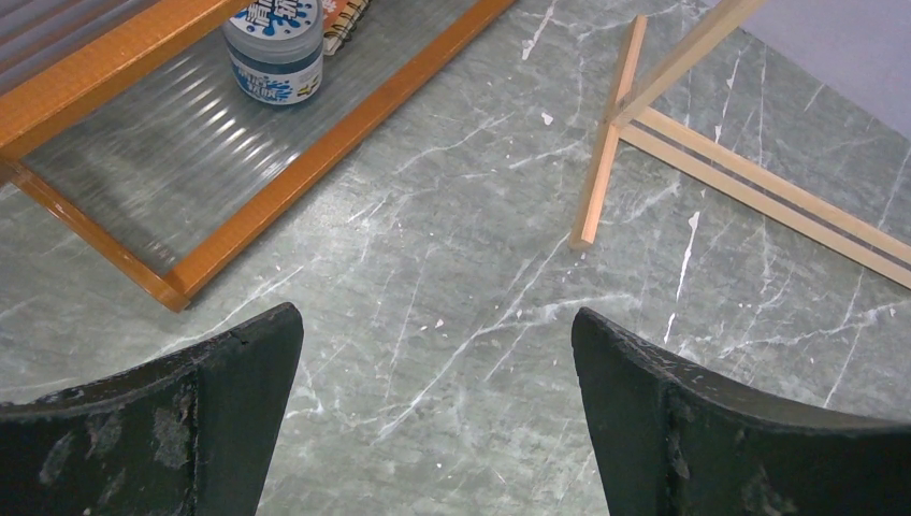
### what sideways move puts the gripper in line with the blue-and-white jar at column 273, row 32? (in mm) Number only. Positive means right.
-109

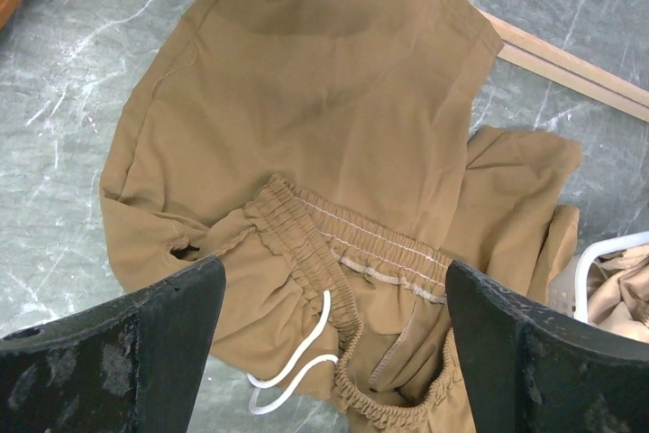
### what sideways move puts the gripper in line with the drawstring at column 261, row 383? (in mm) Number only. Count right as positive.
-67

